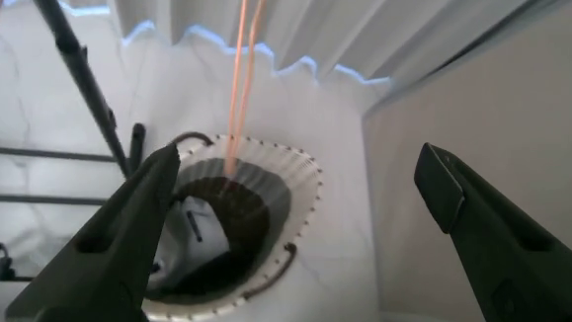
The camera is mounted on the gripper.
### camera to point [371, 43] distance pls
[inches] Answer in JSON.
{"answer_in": 47.8}

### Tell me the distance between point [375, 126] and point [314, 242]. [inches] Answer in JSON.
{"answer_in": 20.9}

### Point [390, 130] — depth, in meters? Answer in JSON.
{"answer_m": 1.244}

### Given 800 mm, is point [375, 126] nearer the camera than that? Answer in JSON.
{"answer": false}

